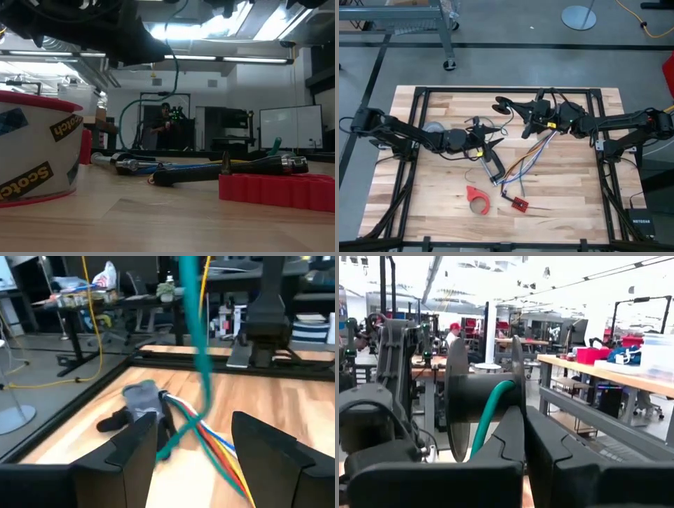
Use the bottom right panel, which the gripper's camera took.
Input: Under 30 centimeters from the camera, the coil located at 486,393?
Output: yes
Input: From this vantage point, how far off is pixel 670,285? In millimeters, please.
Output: about 3831 millimeters
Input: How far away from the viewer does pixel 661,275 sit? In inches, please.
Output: about 150.8 inches
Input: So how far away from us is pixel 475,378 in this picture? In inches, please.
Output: about 4.9 inches
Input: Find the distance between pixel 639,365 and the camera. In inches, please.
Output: about 49.7 inches
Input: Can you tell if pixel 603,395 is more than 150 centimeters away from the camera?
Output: yes
